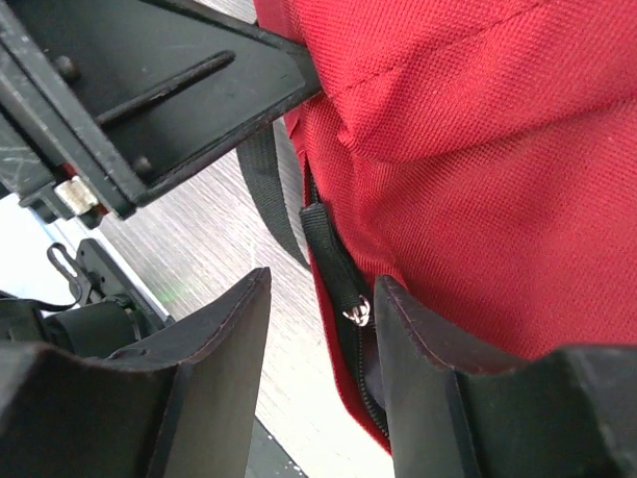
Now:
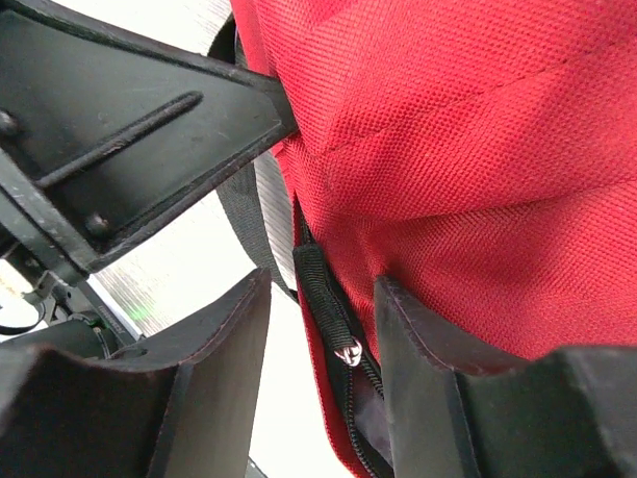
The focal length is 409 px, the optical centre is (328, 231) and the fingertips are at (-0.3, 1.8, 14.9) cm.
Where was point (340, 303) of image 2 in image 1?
[347, 262]
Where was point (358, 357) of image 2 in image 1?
[366, 317]
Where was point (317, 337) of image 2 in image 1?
[327, 299]
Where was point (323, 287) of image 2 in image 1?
[329, 247]
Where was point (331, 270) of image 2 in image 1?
[337, 228]
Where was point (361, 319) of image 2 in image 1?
[368, 274]
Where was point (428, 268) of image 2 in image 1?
[434, 211]
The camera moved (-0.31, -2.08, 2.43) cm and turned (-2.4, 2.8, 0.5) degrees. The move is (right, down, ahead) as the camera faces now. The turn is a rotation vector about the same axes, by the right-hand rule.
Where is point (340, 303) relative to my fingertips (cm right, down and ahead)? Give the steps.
Match in image 1: (347, 262)
Lens distortion: small
Without the rotation = (347, 262) rotated by (2.4, -2.8, -0.5) degrees = (327, 245)
Parallax in y = 245 - 303 = -58 px
Pixels from centre = 245 - 231 = 14 px
Depth = (focal length · move down - pixels from centre · move ahead) / parallax = (409 · (-2.08) - 14 · 2.43) / (-58) = (-850.72 - 34.02) / (-58) = -884.74 / (-58) = 15.3 cm
Right of the camera = (x - centre x) · depth / focal length = (340 - 328) · 15.3 / 409 = 0.4 cm
Down from the camera = (y - centre y) · depth / focal length = (303 - 231) · 15.3 / 409 = 2.7 cm
Offset = (right, down, depth) - fingertips = (0.4, 2.7, 15.3) - (-0.3, 1.8, 14.9) = (0.7, 0.9, 0.4) cm
Between the fingers? yes
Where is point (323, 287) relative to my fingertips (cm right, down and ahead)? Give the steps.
Match in image 1: (329, 247)
Lens distortion: small
Without the rotation = (329, 247) rotated by (2.4, -2.8, -0.5) degrees = (309, 230)
Parallax in y = 230 - 287 = -57 px
Pixels from centre = 230 - 231 = -1 px
Depth = (focal length · move down - pixels from centre · move ahead) / parallax = (409 · (-2.08) - (-1) · 2.43) / (-57) = (-850.72 - (-2.43)) / (-57) = -848.29 / (-57) = 14.9 cm
Right of the camera = (x - centre x) · depth / focal length = (323 - 328) · 14.9 / 409 = -0.2 cm
Down from the camera = (y - centre y) · depth / focal length = (287 - 231) · 14.9 / 409 = 2.0 cm
Offset = (right, down, depth) - fingertips = (-0.2, 2.0, 14.9) - (-0.3, 1.8, 14.9) = (0.1, 0.2, 0.0) cm
Between the fingers? yes
